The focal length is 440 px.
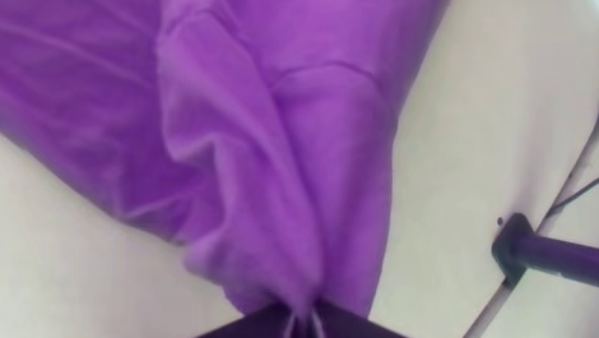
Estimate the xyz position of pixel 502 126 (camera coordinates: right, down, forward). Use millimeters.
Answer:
(163, -36, 327)

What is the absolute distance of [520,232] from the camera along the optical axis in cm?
32.8

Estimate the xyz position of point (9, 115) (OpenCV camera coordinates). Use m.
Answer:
(-0.150, -0.030, 0.191)

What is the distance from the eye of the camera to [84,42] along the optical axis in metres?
0.208

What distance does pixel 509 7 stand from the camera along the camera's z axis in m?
0.329

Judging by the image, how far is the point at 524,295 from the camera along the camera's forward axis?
13.80 inches

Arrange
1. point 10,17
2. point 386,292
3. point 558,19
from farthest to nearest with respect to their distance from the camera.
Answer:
1. point 558,19
2. point 386,292
3. point 10,17

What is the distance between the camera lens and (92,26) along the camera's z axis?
0.209 meters

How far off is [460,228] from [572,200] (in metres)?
0.158

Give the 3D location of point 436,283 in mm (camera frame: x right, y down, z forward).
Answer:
(102, 84, 307)

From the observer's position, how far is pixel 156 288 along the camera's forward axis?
0.231m

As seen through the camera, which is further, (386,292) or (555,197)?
(555,197)

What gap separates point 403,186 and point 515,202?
121mm

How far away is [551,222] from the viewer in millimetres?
361

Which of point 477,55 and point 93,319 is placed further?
point 477,55

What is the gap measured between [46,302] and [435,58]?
0.297 meters

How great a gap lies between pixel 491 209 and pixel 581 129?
15.9 centimetres

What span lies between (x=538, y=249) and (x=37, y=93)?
0.353m

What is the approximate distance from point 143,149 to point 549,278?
37.2 cm

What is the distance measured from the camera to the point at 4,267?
7.76 inches

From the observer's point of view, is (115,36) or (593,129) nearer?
(115,36)

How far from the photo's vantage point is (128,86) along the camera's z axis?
0.712ft

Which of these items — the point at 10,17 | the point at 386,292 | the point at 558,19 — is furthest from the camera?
the point at 558,19
